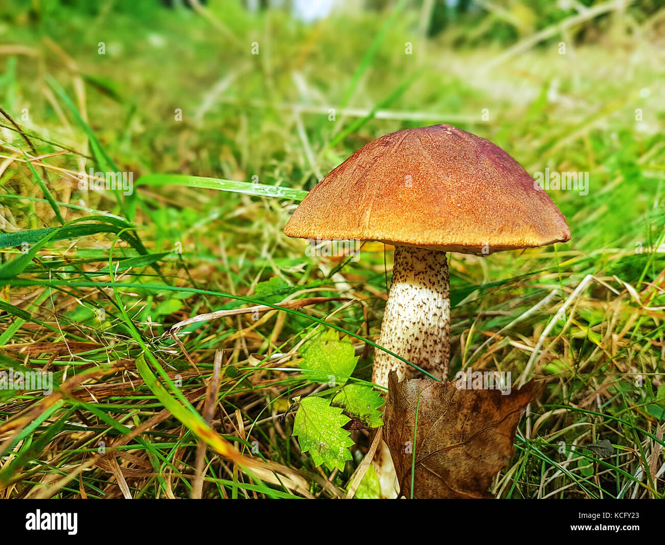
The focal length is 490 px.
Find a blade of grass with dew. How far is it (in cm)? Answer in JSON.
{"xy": [222, 185], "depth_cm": 20.5}
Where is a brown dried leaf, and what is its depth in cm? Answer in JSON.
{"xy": [451, 435], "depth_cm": 15.5}
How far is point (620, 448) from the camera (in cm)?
16.3
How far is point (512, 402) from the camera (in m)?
0.15
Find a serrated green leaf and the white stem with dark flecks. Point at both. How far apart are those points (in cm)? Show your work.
Serrated green leaf: pixel (323, 432), depth: about 15.8 cm
White stem with dark flecks: pixel (414, 330), depth: about 18.2 cm
Difference in the image plane: about 4.5 cm
Depth difference = 18.2 - 15.8 = 2.4 cm
Straight-line distance = sqrt(difference in the image plane^2 + depth difference^2) = sqrt(4.5^2 + 2.4^2) = 5.1 cm
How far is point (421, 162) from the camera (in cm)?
16.0
